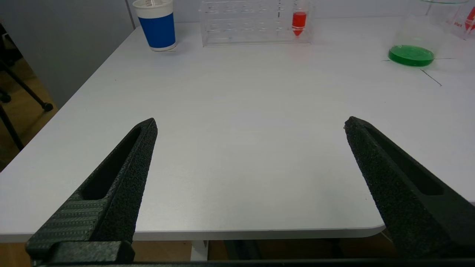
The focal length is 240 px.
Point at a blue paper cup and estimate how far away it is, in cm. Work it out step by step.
Location: (157, 25)
Edges: (141, 26), (174, 23)
Apparent span = √((174 − 141)² + (26 − 23)²) = 33 px
Real span ≈ 6.6 cm
Distance = focal length × real span / apparent span = 240 × 6.6 / 33 = 48.0 cm
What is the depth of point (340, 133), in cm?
30.3
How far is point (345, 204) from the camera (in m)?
0.229
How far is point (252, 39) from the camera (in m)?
0.536
